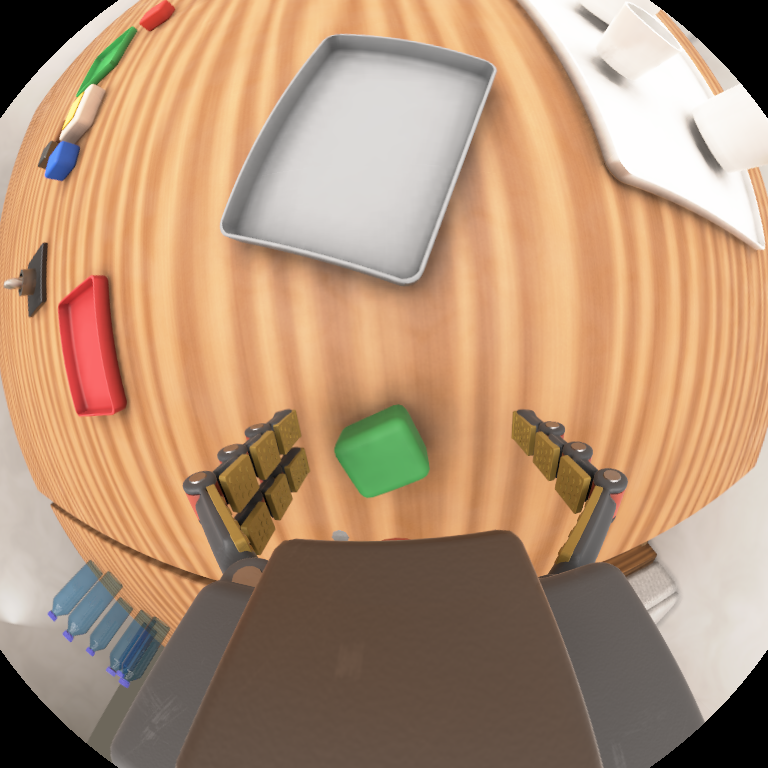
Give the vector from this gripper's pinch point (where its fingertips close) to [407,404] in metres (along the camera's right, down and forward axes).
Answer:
(0.004, -0.015, 0.044)

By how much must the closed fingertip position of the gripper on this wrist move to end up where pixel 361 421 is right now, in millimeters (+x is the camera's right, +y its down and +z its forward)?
(-30, -3, 37)

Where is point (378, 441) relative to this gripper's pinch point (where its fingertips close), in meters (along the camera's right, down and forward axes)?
(-0.017, 0.006, 0.010)

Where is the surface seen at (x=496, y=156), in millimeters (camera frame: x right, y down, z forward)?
(87, -175, 155)

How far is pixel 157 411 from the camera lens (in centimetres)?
22.9

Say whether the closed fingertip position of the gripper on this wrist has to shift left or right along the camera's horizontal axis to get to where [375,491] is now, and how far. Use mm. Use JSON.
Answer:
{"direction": "left", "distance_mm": 20}

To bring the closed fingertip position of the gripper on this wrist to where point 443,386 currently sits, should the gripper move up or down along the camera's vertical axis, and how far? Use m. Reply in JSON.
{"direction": "up", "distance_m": 0.029}

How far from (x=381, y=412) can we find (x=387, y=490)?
56mm

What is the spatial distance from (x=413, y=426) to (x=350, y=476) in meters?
0.056

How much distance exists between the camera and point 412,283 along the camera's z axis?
17.0cm

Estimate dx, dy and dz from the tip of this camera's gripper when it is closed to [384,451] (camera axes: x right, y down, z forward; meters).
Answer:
(-0.013, 0.013, 0.011)

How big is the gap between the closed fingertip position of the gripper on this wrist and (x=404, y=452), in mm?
17

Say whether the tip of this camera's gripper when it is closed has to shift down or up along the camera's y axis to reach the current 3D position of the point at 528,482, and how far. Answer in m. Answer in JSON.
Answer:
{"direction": "down", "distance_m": 0.059}

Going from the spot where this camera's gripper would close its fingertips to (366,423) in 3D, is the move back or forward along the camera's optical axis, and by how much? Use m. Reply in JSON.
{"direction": "forward", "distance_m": 0.028}

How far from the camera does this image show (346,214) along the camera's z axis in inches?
6.82

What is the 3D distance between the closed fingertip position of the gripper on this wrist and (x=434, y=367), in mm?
60

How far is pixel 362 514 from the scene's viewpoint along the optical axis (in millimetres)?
240

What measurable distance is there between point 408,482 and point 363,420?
55mm

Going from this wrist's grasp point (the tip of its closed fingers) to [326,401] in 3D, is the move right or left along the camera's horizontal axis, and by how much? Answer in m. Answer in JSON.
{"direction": "left", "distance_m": 0.058}

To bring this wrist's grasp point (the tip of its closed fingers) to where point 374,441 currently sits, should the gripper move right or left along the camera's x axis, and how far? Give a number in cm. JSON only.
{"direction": "left", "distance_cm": 2.0}
